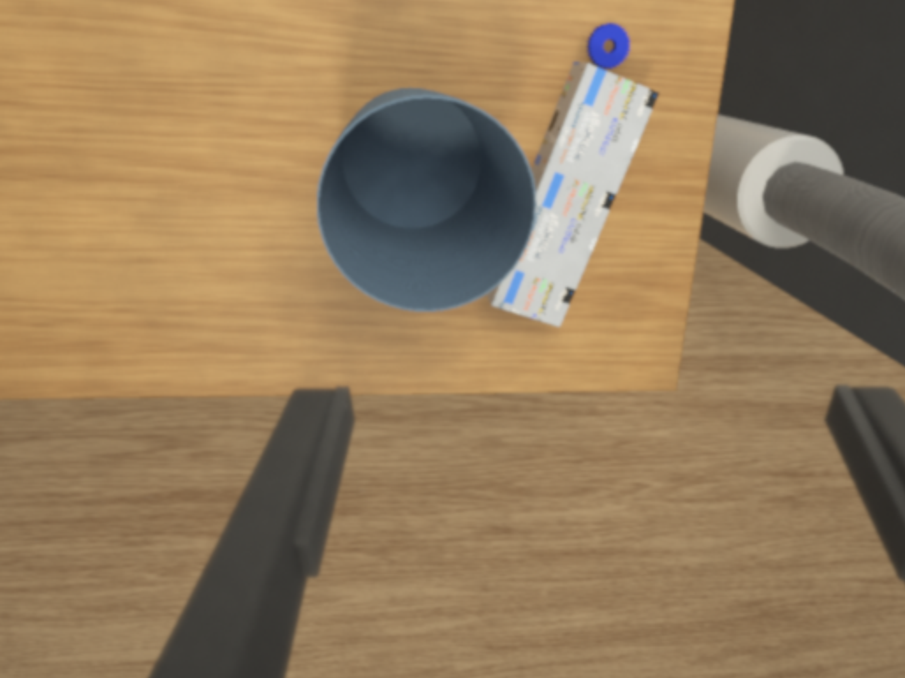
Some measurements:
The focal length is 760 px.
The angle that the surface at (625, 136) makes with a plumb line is 90 deg.
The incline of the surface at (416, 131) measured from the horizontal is 0 deg.
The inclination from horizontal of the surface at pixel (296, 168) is 0 deg.
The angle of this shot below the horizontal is 67 deg.
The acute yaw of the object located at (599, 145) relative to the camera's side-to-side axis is 70 deg.
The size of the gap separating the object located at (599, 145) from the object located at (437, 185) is 3.3 centimeters.
